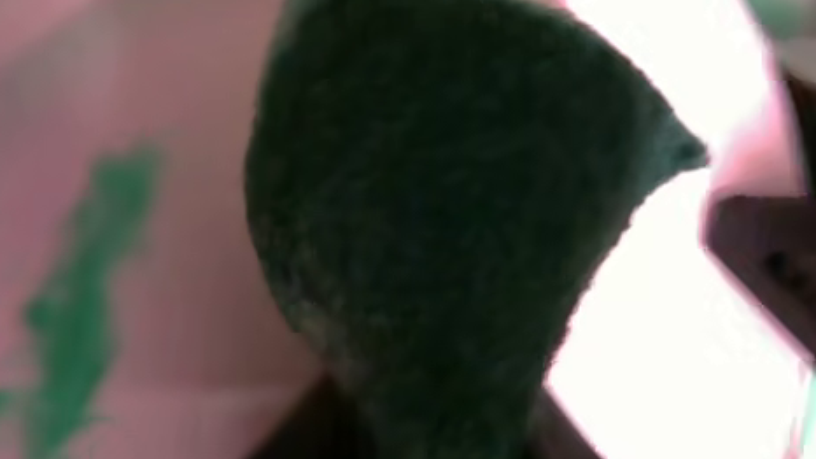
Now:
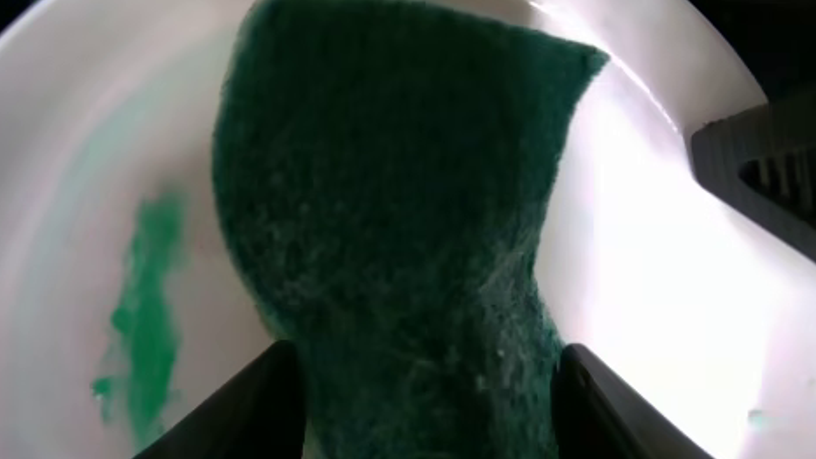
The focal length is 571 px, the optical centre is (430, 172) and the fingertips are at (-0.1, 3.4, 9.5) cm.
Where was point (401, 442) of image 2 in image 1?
out of view
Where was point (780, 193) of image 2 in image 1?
[801, 290]
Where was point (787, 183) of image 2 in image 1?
[812, 284]
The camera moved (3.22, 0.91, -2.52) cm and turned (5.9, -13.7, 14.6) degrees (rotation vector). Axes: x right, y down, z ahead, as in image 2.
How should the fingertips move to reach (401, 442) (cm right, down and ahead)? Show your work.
Same point in image 1: out of view, so can't triangulate
Estimated depth: about 8.6 cm
Right of the camera = (x - centre x) * depth / focal length = (401 - 430) * 8.6 / 571 = -0.4 cm
Down from the camera = (y - centre y) * depth / focal length = (442 - 172) * 8.6 / 571 = 4.1 cm
Offset = (right, down, depth) - fingertips = (-0.4, 4.1, 8.6) - (-0.1, 3.4, 9.5) = (-0.3, 0.7, -0.9) cm
If I closed now, would that point be between the fingertips? yes
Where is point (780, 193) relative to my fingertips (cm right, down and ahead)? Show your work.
Same point in image 1: (801, 290)
Lens distortion: small
Corrected for the turn = (801, 290) rotated by (-5.9, 13.7, -14.6) degrees = (1080, 244)
Shift in x = 1080 - 780 = 300 px
Pixels from centre = 1080 - 430 = 650 px
Depth = (focal length * move right - pixels from centre * move ahead) / shift = (571 * 3.22 - 650 * (-2.52)) / 300 = (1838.62 - (-1638)) / 300 = 3476.62 / 300 = 11.6 cm
Right of the camera = (x - centre x) * depth / focal length = (780 - 430) * 11.6 / 571 = 7.1 cm
Down from the camera = (y - centre y) * depth / focal length = (193 - 172) * 11.6 / 571 = 0.4 cm
Offset = (right, down, depth) - fingertips = (7.1, 0.4, 11.6) - (-0.1, 3.4, 9.5) = (7.2, -3.0, 2.1) cm
If I closed now, would that point be between the fingertips? no
